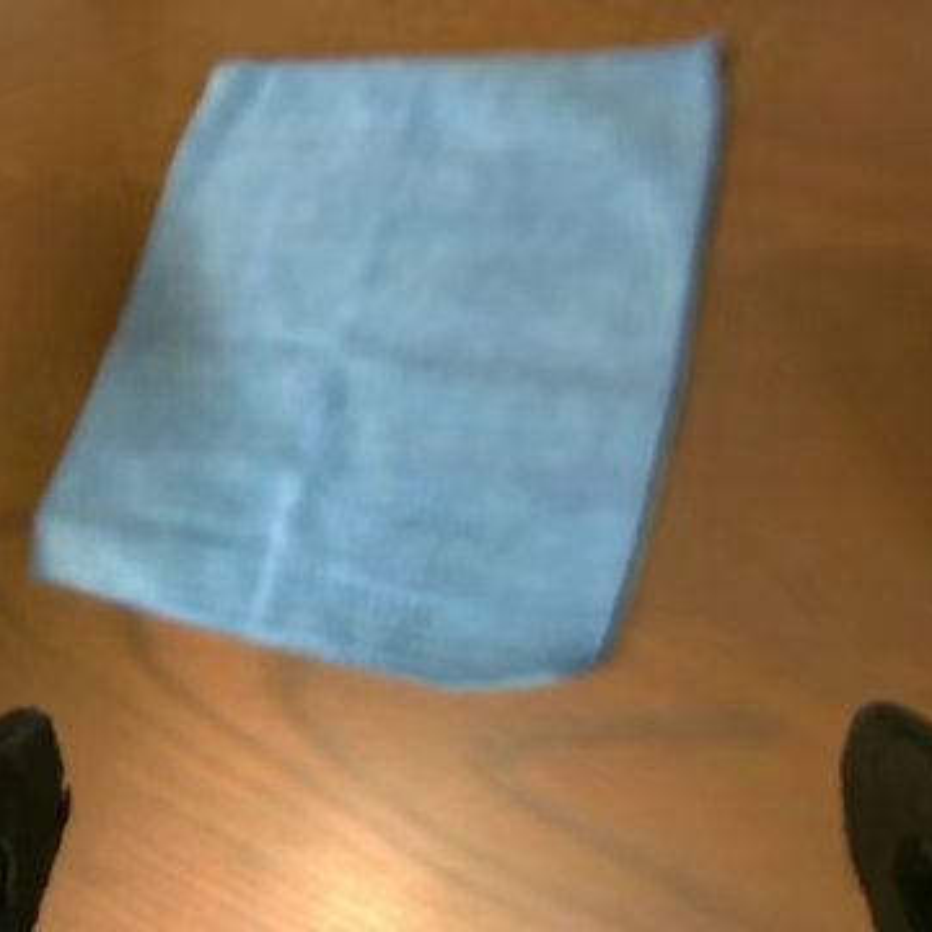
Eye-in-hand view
**How far left or right should I steer the arm to line up with the cloth at <353, 488>? Use cm.**
4.0 left

**Teleop check — nudging the hand 57 cm forward, would it still be short of the cloth at <353, 488>?**
No

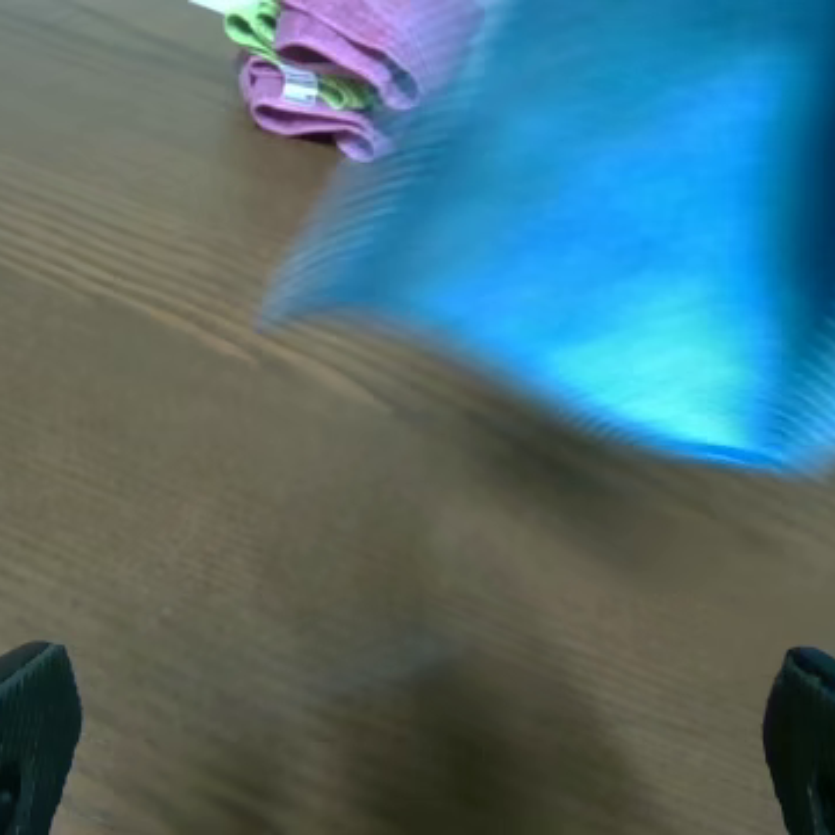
**How far left or right should I steer the arm to line up with the purple cloth at <388, 42>? Use cm.**
1.6 left

**Teleop check — nudging the hand 60 cm forward, would it still be short of the purple cloth at <388, 42>?**
No

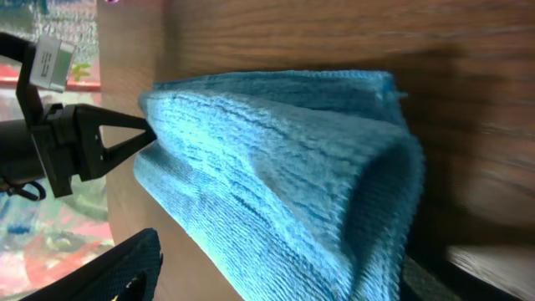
**How far left or right should I steer the arm to line up with the cloth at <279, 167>? Use cm.**
0.5 right

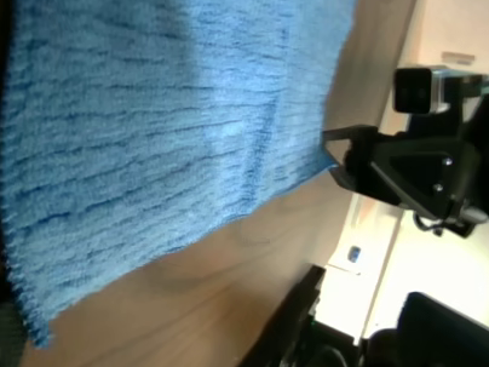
**How far left or right should I steer the arm to line up with the cloth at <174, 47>? Use cm.**
0.9 left

